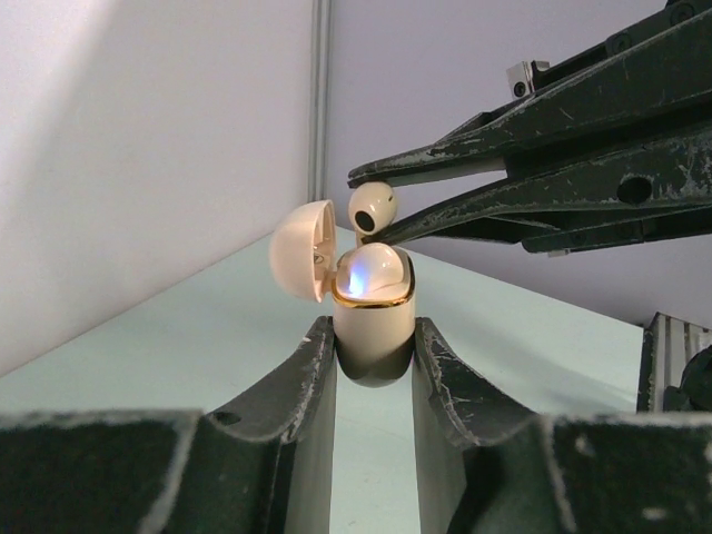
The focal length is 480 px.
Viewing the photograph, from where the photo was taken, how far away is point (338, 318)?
0.411ft

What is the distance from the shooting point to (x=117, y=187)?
67.3cm

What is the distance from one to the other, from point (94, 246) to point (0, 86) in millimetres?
219

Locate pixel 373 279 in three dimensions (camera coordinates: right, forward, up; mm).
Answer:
(5, 122, -3)

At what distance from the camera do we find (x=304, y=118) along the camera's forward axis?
985 mm

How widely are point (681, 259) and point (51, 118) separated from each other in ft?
3.07

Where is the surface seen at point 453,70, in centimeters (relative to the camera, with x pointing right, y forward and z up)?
(17.3, 83.9, 34.9)

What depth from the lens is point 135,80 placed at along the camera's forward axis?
0.65m

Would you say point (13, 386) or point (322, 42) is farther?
point (322, 42)

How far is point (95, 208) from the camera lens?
655mm

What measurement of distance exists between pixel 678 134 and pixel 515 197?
0.05 m

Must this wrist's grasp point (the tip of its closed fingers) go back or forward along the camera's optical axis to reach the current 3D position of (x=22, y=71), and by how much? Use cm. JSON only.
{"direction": "forward", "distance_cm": 38.6}

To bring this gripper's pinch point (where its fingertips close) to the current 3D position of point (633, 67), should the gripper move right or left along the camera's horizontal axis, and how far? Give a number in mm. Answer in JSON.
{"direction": "right", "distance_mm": 68}

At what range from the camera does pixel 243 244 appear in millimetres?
934

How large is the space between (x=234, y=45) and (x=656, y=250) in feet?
2.55

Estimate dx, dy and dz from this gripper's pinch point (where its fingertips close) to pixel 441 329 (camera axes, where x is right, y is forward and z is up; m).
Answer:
(0.126, 0.594, -0.079)

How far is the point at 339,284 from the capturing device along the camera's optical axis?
12.3cm

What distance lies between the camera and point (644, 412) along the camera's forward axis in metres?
0.61

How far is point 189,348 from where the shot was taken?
0.67 meters

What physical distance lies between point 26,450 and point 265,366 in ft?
2.08

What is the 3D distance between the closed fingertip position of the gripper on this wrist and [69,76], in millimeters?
599

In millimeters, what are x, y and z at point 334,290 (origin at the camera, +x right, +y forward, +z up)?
(-5, 124, -6)

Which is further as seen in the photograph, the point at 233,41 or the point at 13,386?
the point at 233,41

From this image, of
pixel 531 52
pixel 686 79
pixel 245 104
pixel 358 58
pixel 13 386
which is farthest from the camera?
pixel 358 58

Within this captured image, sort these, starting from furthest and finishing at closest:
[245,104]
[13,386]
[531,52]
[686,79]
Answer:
[245,104] > [531,52] > [13,386] > [686,79]

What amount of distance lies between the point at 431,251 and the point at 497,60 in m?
0.39

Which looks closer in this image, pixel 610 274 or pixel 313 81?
pixel 610 274
